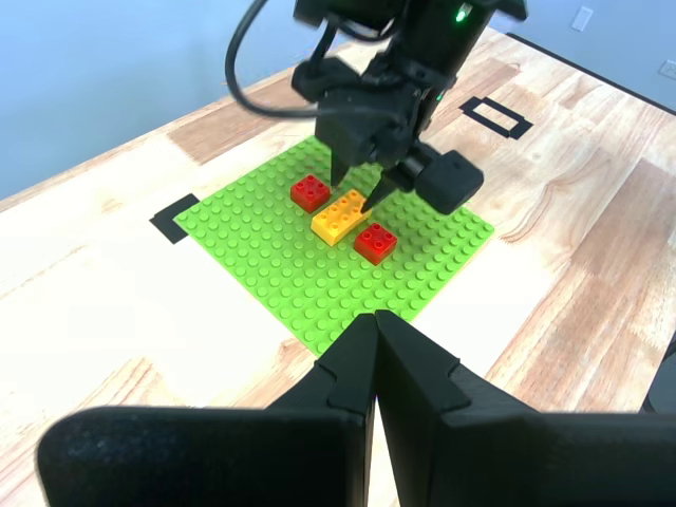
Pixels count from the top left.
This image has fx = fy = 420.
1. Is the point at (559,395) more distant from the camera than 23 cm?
Yes
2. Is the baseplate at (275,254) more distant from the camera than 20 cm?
Yes
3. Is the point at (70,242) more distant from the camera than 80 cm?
No
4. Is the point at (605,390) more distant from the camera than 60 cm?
No
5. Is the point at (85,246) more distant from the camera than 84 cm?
No
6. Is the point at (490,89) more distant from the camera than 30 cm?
Yes
